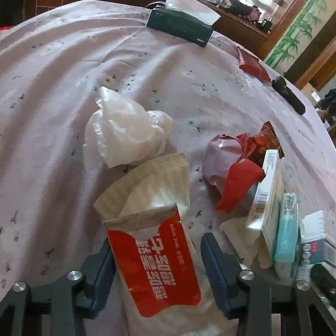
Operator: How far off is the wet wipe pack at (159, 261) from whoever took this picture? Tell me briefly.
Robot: Depth: 3.6 in.
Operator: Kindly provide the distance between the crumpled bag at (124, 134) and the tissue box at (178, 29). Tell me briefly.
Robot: I'd say 15.7 in.
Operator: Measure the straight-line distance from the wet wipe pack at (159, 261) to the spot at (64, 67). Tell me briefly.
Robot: Looks like 9.5 in.
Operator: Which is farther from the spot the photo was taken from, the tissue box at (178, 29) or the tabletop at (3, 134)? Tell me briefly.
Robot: The tissue box is more distant.
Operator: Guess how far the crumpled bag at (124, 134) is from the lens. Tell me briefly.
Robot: About 3.9 in.
